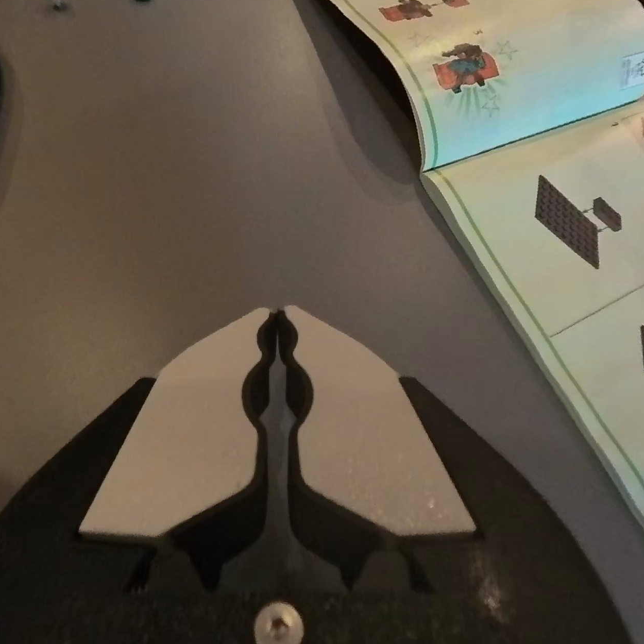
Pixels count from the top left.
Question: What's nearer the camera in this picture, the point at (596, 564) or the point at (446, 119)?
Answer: point at (596, 564)

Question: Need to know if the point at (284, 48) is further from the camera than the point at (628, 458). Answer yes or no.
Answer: Yes.

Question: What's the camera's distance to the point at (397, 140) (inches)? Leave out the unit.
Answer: 9.1

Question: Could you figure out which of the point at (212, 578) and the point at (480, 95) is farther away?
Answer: point at (480, 95)

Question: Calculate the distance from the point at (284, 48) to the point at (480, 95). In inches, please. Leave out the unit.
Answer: 4.2

